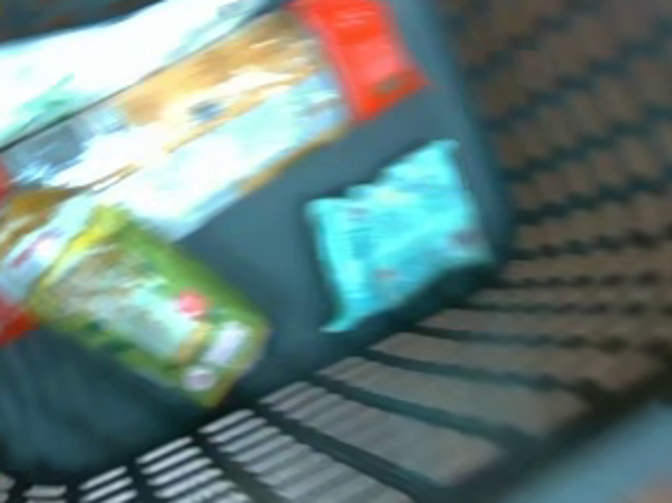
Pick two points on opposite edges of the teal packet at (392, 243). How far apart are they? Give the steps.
Actual size ~ 7.4 cm
Edge pixels: (363, 184), (417, 294)
Size in pixels = sqrt((417 - 363)**2 + (294 - 184)**2) = 123 px
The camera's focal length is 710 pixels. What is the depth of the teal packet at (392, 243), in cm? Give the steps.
Depth = focal length * actual size / size in pixels = 710 * 7.4 / 123 = 42.7 cm
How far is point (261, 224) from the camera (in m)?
0.428
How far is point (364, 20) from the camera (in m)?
0.436
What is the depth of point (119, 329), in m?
0.351
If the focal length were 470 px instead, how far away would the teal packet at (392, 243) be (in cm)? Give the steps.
Depth = focal length * actual size / size in pixels = 470 * 7.4 / 123 = 28.3 cm
